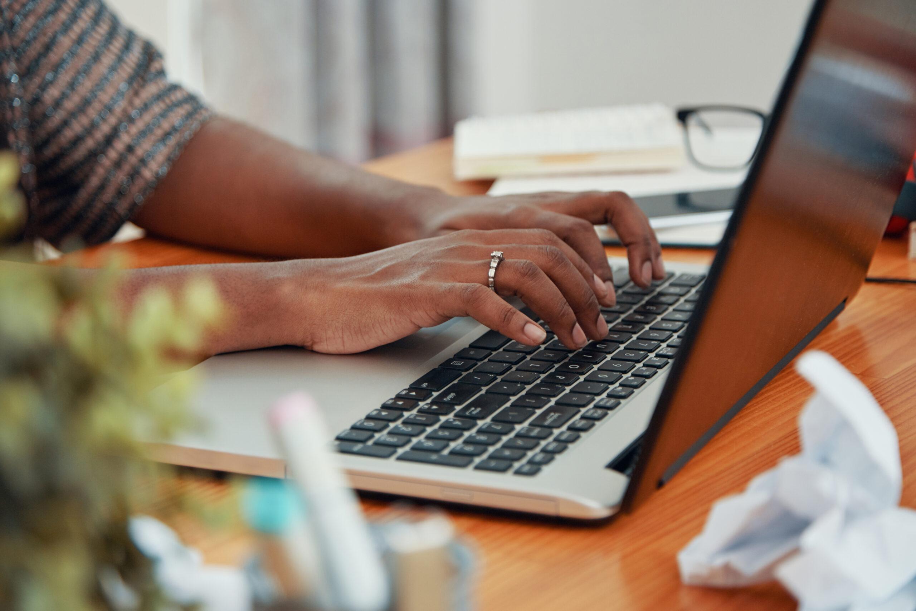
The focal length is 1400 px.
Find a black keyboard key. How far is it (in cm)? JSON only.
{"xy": [435, 458], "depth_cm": 65.0}
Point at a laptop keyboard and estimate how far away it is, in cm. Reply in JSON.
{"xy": [529, 389], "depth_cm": 71.4}
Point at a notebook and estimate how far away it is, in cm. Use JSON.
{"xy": [570, 142], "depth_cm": 115.4}
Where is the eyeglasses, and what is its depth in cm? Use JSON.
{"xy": [722, 136], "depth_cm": 122.9}
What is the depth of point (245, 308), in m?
0.789
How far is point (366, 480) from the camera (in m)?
0.648
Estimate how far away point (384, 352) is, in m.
0.779
